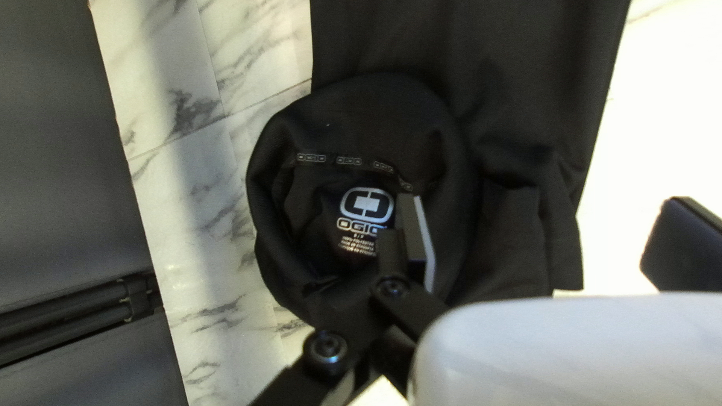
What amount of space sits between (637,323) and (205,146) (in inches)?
15.75

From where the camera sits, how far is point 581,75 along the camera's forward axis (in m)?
0.246

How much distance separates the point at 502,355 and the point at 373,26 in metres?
0.273

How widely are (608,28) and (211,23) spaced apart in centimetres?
33.0

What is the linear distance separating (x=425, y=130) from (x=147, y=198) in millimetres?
342

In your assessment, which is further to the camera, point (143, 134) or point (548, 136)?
point (143, 134)

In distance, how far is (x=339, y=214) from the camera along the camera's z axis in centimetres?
29.0

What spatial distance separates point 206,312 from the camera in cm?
42.9

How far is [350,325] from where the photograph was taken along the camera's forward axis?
0.322ft

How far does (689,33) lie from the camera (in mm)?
231

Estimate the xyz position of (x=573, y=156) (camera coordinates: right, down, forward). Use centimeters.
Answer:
(13.1, -3.5, 25.4)

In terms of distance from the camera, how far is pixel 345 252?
290 millimetres

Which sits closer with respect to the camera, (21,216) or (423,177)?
(423,177)

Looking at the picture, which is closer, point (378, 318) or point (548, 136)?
point (378, 318)

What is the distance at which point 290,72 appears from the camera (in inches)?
13.82

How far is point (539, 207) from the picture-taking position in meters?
0.241

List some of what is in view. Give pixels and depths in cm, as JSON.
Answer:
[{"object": "rounded collar", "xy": [361, 120], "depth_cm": 27.6}]

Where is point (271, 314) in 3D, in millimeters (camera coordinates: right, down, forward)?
(-88, 98, 391)
